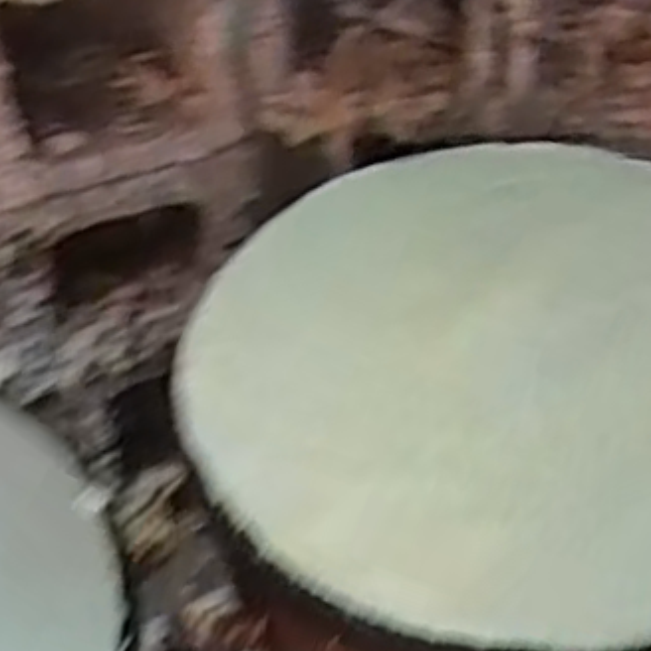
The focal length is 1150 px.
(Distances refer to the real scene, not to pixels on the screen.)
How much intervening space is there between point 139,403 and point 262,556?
1.622ft

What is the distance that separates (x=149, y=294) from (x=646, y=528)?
0.547 m

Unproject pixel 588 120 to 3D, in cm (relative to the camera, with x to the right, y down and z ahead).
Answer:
(21.6, -16.8, 92.0)

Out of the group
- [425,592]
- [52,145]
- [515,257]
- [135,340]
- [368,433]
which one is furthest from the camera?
[135,340]

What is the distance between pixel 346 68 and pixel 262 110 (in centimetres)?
8.0

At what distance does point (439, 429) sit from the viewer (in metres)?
0.624

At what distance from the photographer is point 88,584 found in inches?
22.30

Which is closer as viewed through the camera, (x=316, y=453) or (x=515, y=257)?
(x=316, y=453)

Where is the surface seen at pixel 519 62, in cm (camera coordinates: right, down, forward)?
(15.2, -20.7, 88.2)

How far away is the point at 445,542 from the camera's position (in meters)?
0.580

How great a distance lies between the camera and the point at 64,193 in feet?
2.884

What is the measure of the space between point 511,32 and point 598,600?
472 millimetres

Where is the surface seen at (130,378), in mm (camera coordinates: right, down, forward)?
(-165, 43, 1014)

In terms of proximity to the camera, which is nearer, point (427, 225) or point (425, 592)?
point (425, 592)

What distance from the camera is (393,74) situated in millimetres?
927

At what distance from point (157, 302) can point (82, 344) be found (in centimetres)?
7.2

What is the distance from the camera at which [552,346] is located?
66.8 centimetres

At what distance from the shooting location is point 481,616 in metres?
0.550

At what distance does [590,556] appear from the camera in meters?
0.570

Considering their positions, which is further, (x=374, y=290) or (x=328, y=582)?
(x=374, y=290)

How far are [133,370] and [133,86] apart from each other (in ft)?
0.790

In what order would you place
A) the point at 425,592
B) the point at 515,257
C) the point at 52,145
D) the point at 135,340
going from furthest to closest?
1. the point at 135,340
2. the point at 52,145
3. the point at 515,257
4. the point at 425,592

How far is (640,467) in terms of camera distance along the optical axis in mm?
610
